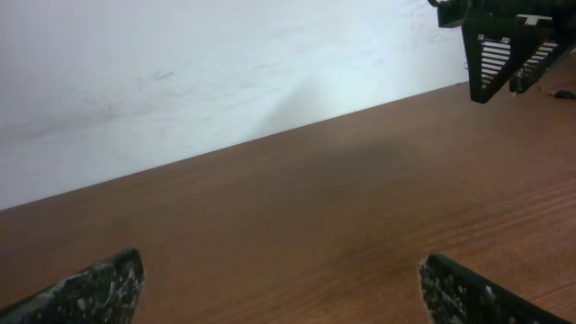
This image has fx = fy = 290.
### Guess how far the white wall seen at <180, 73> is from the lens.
about 542 millimetres

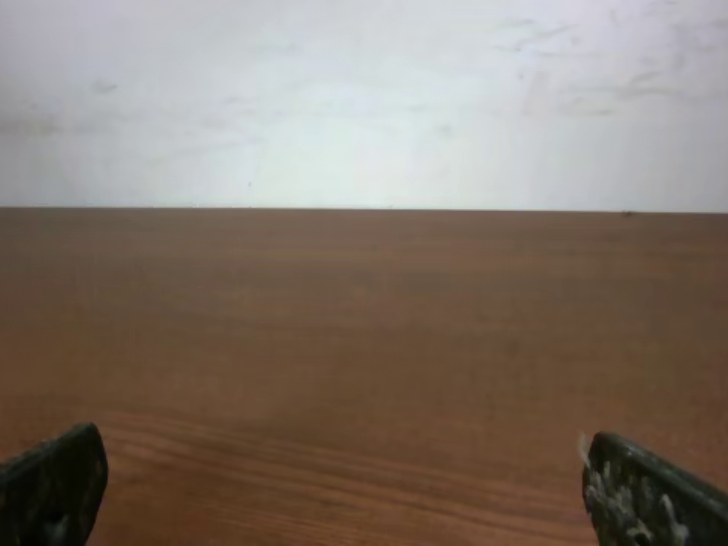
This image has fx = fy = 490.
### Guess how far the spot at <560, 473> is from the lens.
about 283 millimetres

